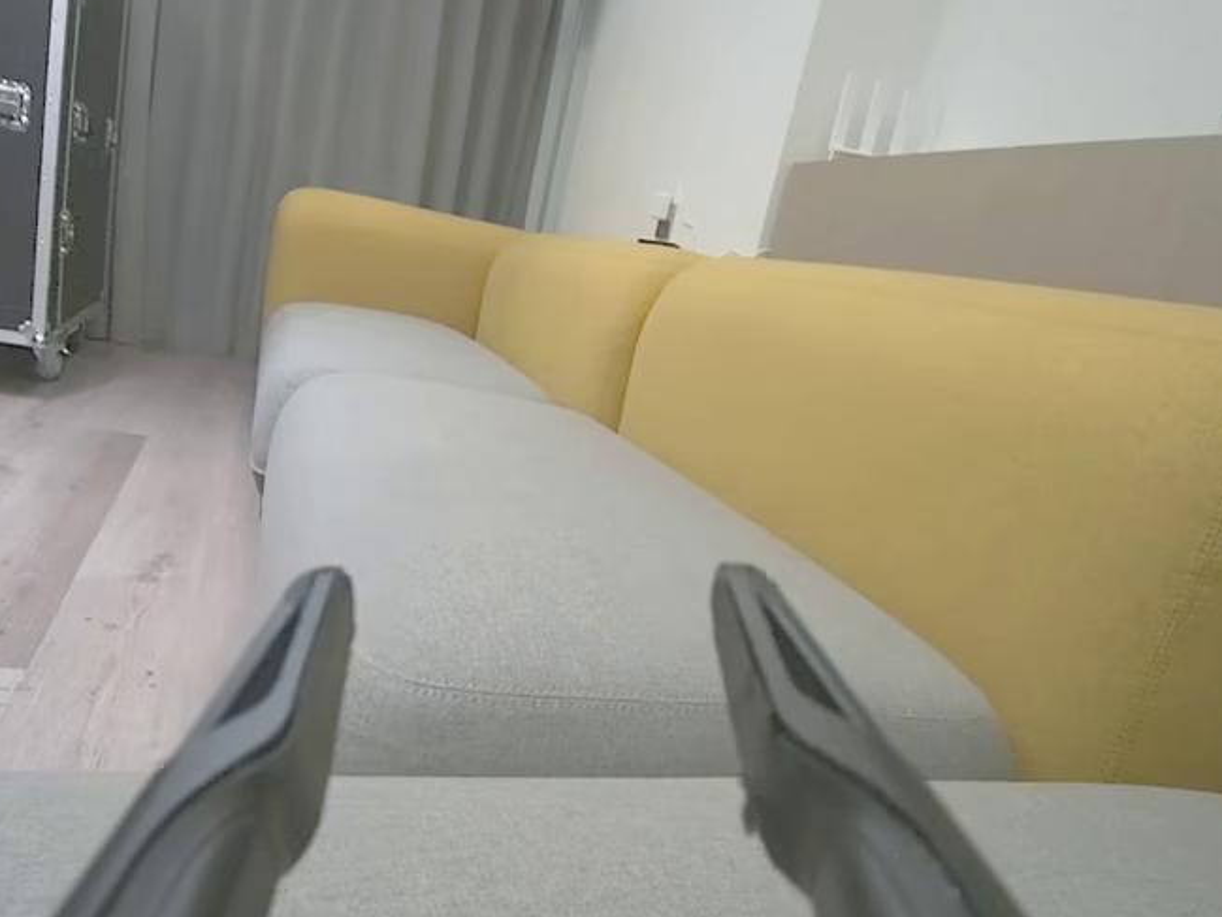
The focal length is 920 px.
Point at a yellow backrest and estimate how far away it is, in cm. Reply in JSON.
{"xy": [1132, 488], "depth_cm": 71.1}
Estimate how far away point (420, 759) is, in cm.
56.3
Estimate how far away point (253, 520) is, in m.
1.768
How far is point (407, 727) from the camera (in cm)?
56.7
